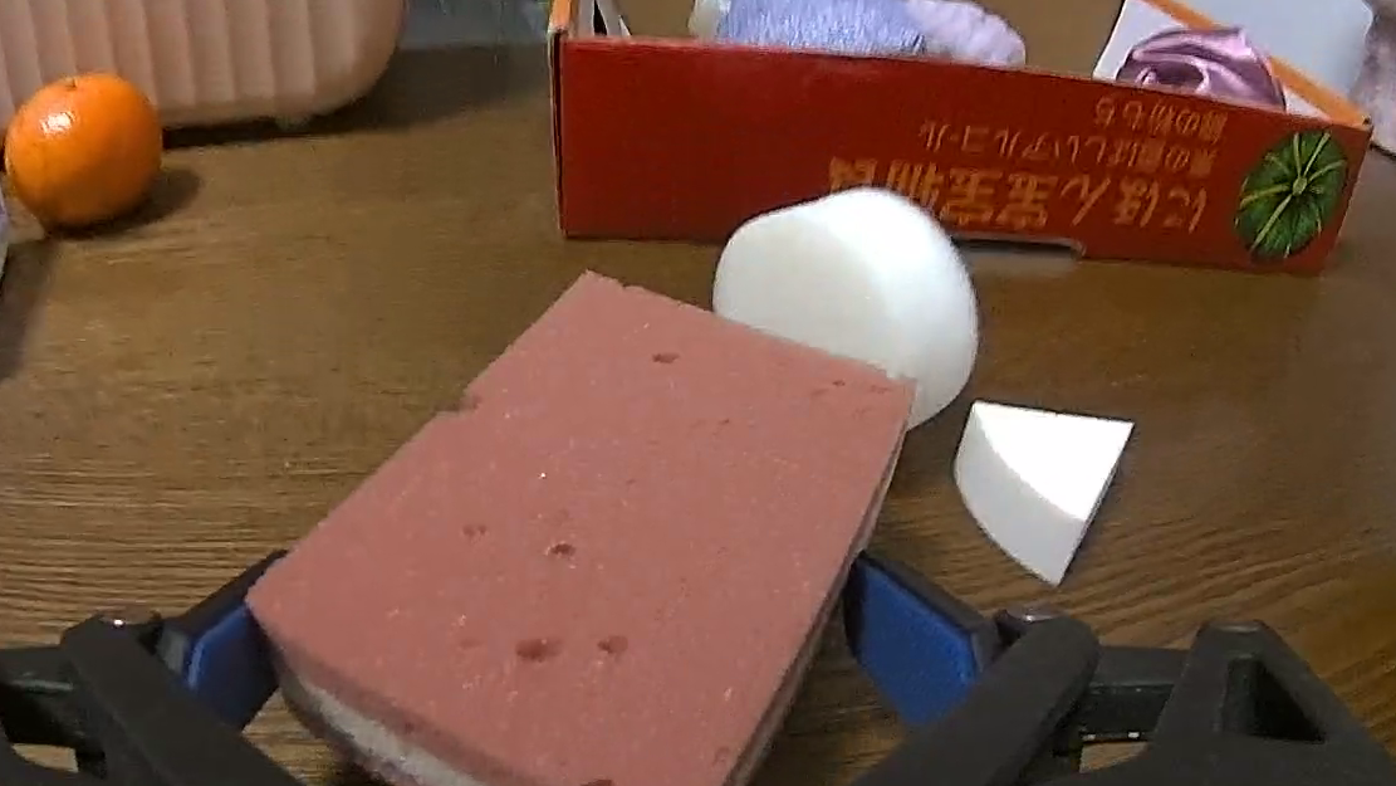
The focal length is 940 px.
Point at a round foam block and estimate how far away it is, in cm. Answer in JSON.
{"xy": [852, 298], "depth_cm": 19.0}
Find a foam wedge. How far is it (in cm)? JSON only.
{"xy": [1042, 484], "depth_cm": 18.3}
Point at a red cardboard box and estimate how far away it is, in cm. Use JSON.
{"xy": [841, 159], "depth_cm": 29.1}
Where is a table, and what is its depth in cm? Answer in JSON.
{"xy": [210, 374], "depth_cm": 24.9}
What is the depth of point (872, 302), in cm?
18.7
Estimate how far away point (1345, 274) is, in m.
0.311
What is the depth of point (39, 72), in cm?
34.9
